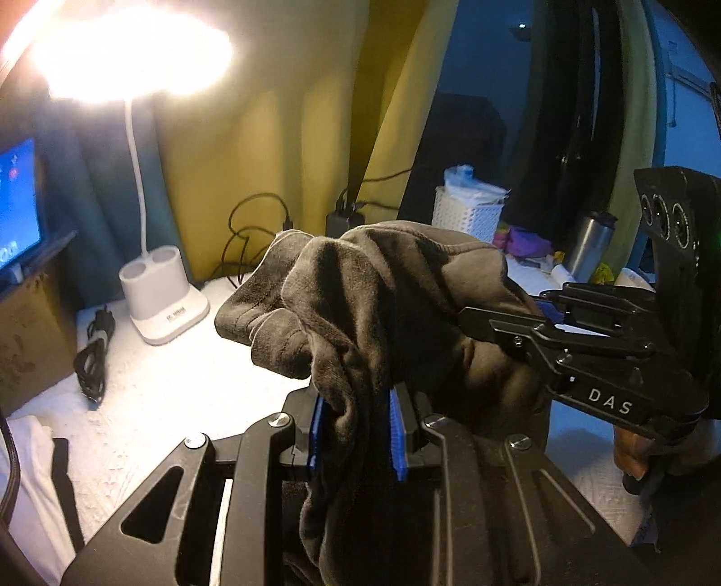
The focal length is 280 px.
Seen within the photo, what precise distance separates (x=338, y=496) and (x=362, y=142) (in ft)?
1.330

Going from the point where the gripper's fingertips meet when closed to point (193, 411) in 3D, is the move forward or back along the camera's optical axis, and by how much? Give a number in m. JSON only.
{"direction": "forward", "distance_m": 0.073}

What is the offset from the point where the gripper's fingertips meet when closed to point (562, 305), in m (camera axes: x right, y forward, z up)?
(0.131, 0.011, 0.030)

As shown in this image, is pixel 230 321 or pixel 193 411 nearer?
pixel 230 321

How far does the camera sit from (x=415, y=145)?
354mm

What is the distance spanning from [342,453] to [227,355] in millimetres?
225

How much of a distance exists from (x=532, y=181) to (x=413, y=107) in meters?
0.520

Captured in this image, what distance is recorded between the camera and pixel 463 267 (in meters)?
0.143

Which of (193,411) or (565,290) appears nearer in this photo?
(565,290)

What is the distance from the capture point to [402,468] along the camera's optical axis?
6.7 cm

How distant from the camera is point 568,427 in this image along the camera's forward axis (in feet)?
0.681

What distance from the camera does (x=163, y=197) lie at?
9.88 inches

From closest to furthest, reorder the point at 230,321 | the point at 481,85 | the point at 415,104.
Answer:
1. the point at 230,321
2. the point at 415,104
3. the point at 481,85

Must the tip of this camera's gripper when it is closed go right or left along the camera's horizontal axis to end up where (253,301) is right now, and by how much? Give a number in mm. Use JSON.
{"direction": "left", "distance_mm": 48}

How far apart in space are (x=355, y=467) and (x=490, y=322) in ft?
0.307

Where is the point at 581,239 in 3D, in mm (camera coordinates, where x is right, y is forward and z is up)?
(413, 381, 109)

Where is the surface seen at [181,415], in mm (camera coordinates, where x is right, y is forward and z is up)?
(-161, 198, -106)

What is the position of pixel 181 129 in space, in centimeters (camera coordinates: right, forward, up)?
(-19.6, 21.6, 18.6)

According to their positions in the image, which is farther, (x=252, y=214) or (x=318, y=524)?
(x=252, y=214)

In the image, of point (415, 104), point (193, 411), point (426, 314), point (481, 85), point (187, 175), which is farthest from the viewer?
point (481, 85)

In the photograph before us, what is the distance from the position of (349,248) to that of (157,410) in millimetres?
237

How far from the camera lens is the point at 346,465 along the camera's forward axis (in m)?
0.086

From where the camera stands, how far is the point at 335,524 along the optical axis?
0.079 metres

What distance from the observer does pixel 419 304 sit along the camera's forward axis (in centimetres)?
13.8

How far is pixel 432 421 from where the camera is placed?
0.258 feet

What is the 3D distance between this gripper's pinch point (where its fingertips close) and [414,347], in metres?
0.031

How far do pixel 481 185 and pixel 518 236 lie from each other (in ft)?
0.488
